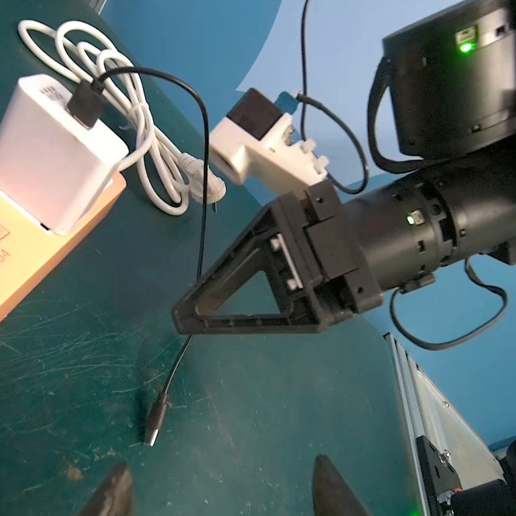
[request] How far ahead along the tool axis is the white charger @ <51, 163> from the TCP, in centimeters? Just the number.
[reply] 10.0
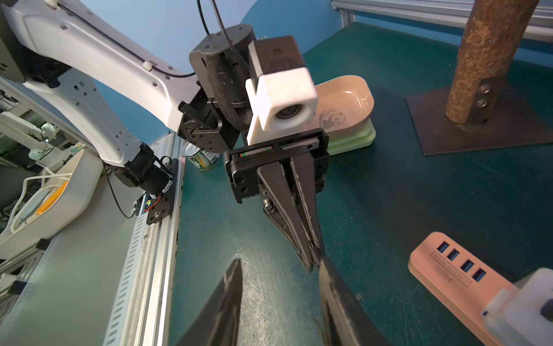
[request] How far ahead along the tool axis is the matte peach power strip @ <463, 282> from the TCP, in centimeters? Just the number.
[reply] 5.9
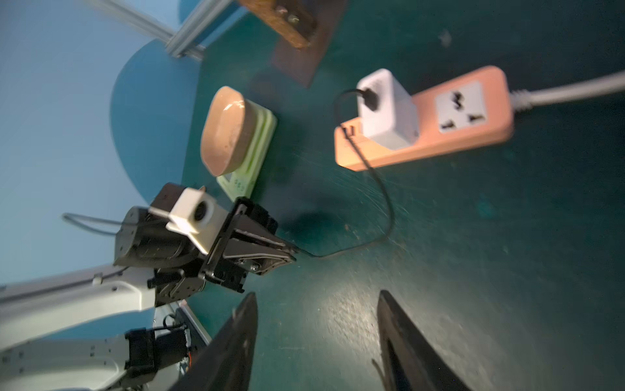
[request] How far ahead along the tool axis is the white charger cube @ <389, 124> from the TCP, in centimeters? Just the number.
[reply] 11.1
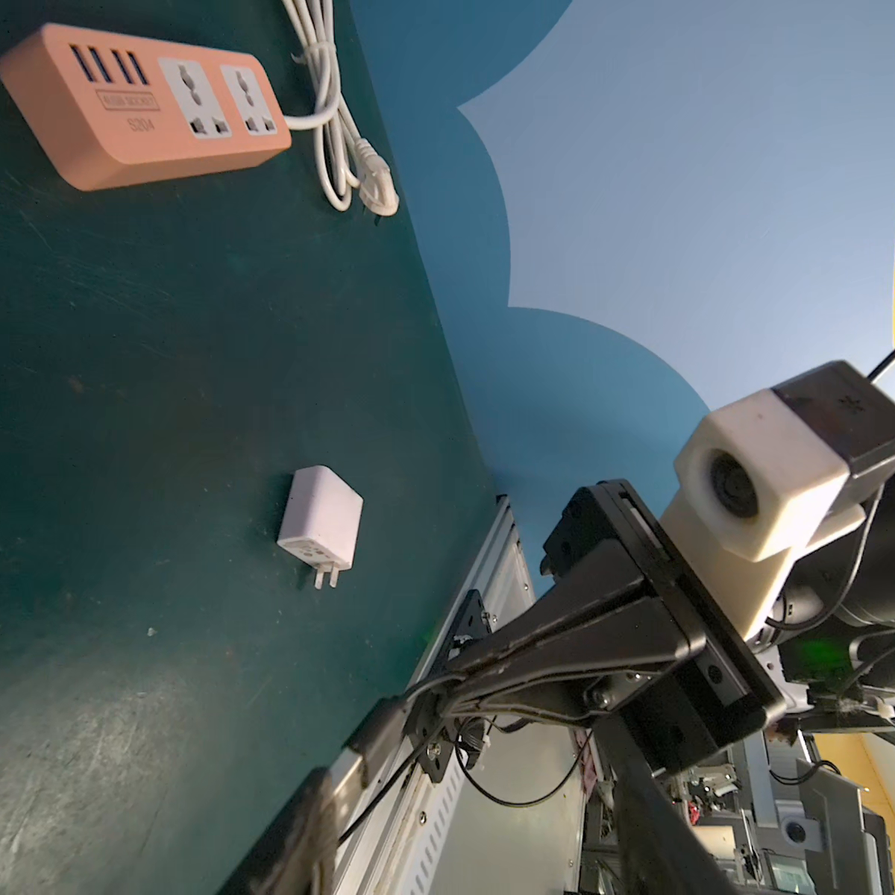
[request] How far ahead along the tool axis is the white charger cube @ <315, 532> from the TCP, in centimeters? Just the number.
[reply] 20.1
